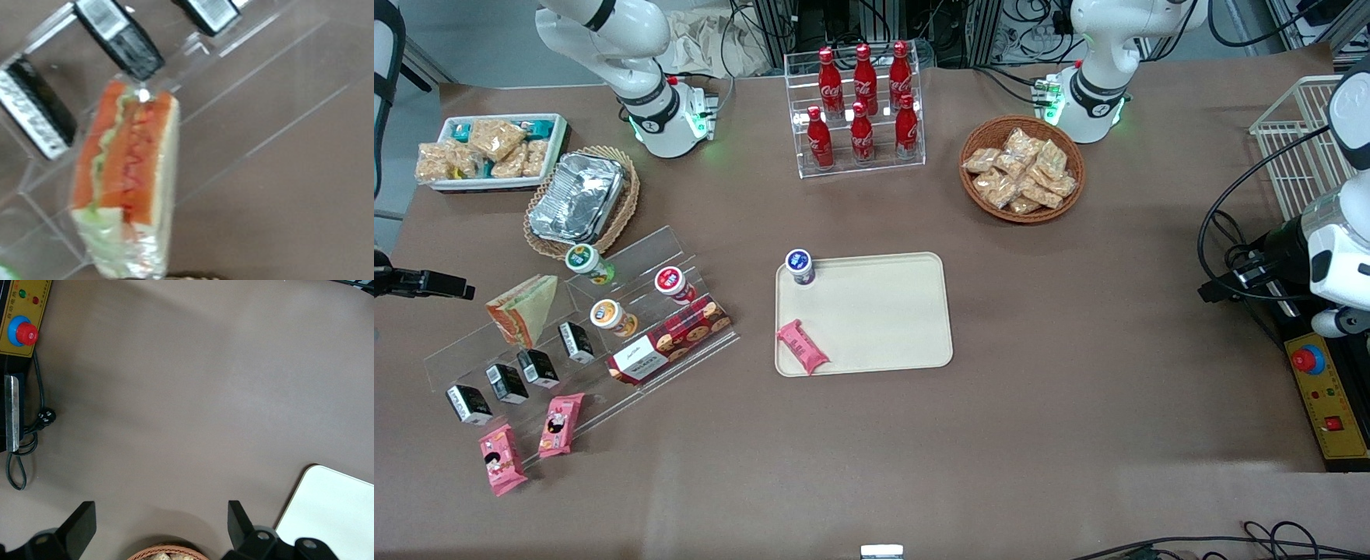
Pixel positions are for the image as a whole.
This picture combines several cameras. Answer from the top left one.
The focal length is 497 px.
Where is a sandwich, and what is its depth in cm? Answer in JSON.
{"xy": [127, 177], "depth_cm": 26.8}
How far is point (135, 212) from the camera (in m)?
0.252
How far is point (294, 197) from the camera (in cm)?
53.3
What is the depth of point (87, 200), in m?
0.257
